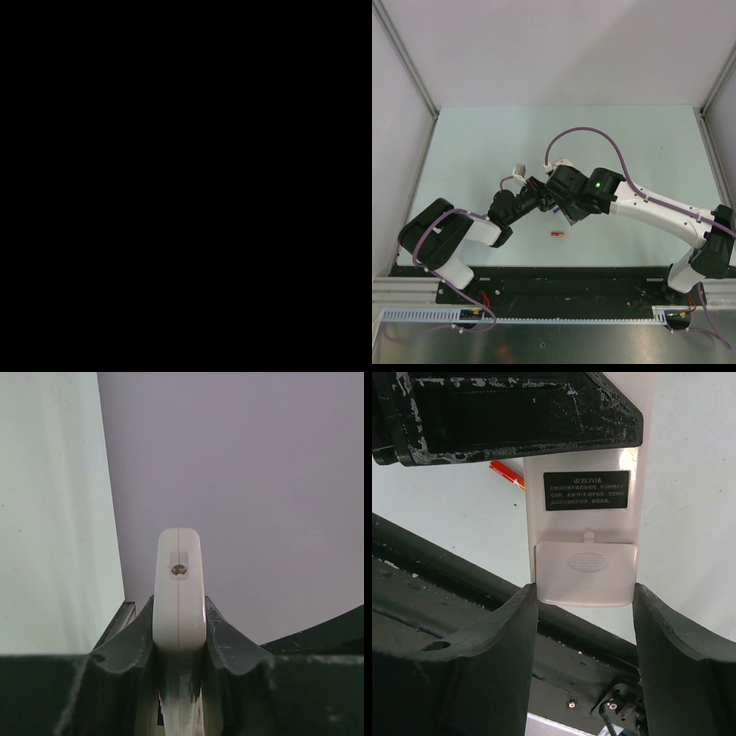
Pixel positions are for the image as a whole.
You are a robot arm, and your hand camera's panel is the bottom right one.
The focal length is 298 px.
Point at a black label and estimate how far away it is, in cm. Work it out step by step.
Location: (585, 490)
Opposite edges: (545, 491), (628, 489)
Span in the image = sqrt((628 - 545)**2 + (491 - 489)**2) = 83 px
Real span ~ 3.7 cm
Depth = focal length * real span / span in the image = 298 * 3.7 / 83 = 13.3 cm
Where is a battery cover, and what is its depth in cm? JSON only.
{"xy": [585, 571], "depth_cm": 14.6}
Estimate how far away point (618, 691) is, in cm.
40.7
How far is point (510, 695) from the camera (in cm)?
8.9
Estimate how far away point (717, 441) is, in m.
0.301
